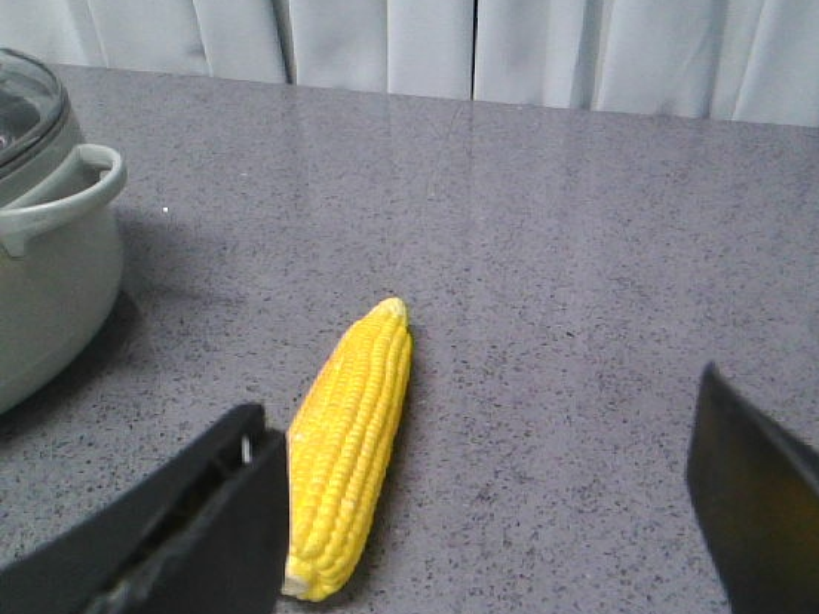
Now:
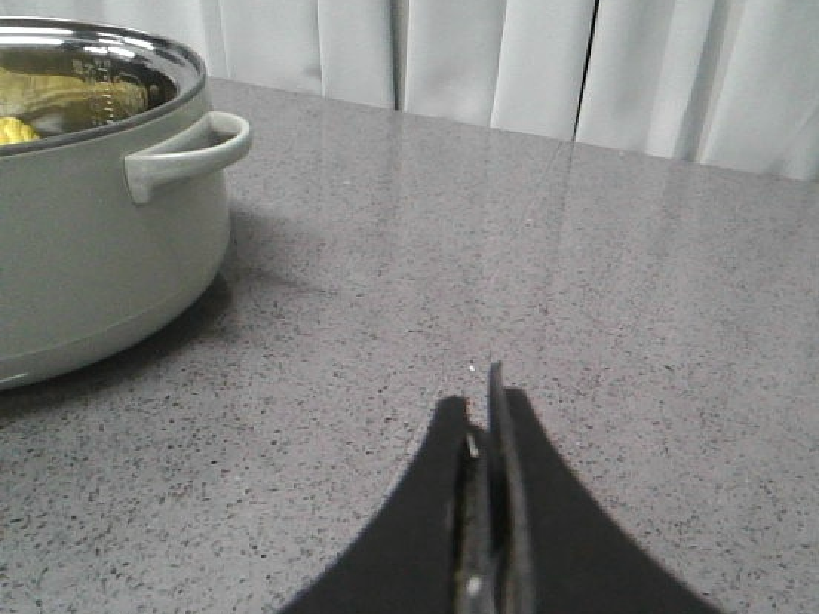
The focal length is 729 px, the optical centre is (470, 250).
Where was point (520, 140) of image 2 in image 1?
[418, 104]
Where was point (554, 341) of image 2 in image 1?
[461, 322]
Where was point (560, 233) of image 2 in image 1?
[462, 205]
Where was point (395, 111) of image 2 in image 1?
[288, 86]
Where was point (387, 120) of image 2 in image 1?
[281, 97]
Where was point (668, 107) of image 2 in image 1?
[559, 58]
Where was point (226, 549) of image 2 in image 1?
hidden
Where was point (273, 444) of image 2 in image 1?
hidden
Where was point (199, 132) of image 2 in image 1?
[70, 168]
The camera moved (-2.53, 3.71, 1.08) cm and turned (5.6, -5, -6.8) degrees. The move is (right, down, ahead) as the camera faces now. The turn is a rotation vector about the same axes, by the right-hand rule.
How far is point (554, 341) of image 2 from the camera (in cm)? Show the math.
In image 1: (461, 322)
Lens distortion: small
Without the rotation = (461, 322) rotated by (-5.6, 5, 6.8) degrees = (512, 397)
Shift in y = 397 − 341 = 56 px
Pixels from centre = 397 − 250 = 147 px
Depth = (focal length × move down − pixels from centre × move ahead) ÷ shift = (729 × 3.71 − 147 × 1.08) ÷ 56 = (2704.59 − 158.76) ÷ 56 = 2545.83 ÷ 56 = 45.5 cm
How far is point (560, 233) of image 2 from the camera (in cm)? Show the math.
In image 1: (462, 205)
Lens distortion: small
Without the rotation = (462, 205) rotated by (-5.6, 5, 6.8) degrees = (527, 279)
Shift in y = 279 − 233 = 46 px
Pixels from centre = 279 − 250 = 29 px
Depth = (focal length × move down − pixels from centre × move ahead) ÷ shift = (729 × 3.71 − 29 × 1.08) ÷ 46 = (2704.59 − 31.32) ÷ 46 = 2673.27 ÷ 46 = 58.1 cm
